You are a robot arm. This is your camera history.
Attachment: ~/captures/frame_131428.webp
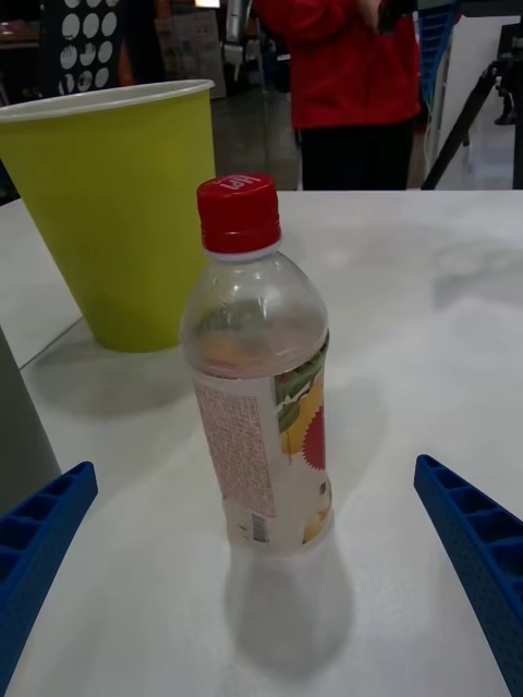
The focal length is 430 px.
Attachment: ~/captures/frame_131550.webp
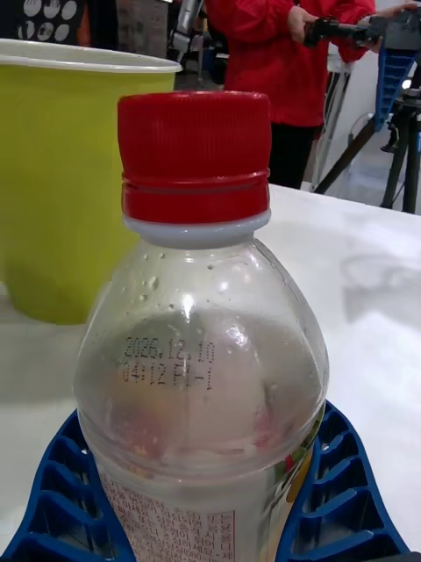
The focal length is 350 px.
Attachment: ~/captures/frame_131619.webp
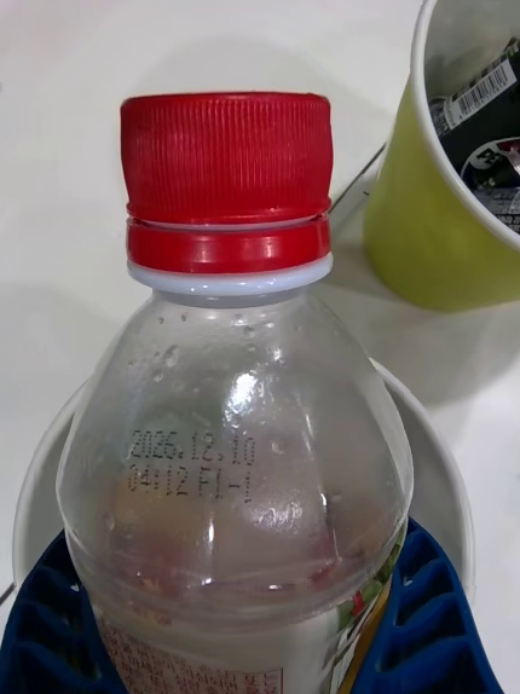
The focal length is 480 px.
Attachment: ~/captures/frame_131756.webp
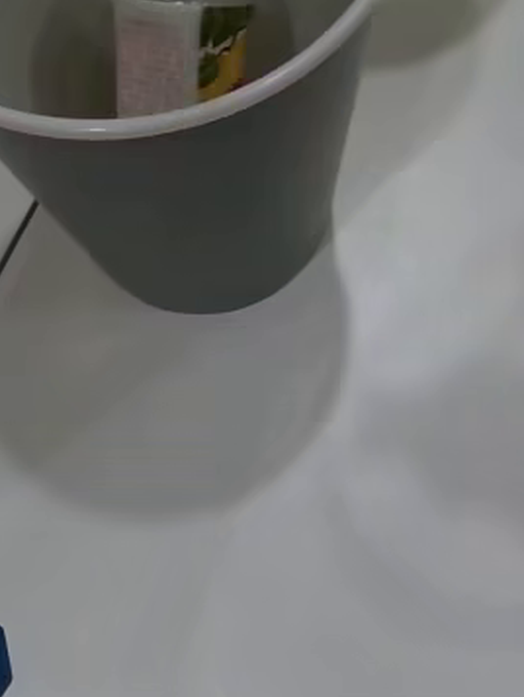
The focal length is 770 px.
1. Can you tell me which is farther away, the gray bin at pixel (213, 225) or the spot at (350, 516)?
the spot at (350, 516)
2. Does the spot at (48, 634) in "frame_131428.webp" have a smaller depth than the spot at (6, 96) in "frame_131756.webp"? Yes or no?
yes
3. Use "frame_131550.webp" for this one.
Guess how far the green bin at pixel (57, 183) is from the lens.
10.0 in
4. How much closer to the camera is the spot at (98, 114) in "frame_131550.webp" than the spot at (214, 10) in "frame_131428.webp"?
181.4 in
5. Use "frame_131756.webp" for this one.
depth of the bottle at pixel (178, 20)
14.3 in
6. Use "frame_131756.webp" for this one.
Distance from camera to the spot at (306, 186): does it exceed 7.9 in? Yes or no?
yes
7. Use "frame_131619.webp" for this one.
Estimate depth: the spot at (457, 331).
17.8 in
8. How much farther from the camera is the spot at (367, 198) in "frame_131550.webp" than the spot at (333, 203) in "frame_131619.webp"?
69.2 in
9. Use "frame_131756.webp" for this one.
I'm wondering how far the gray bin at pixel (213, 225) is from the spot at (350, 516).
7.4 in
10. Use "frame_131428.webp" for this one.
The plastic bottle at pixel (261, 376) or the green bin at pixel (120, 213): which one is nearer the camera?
the plastic bottle
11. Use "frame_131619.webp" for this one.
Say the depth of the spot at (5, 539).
16.9 in
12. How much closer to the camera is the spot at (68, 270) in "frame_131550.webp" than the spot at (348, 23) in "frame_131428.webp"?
31.0 in
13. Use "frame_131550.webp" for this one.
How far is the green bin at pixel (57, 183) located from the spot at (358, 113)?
97.2 in
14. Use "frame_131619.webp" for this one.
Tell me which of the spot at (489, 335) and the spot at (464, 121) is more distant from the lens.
the spot at (489, 335)
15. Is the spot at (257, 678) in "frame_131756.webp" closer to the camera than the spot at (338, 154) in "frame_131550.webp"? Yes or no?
yes
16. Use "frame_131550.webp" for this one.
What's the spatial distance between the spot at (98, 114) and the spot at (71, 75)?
1.1 in
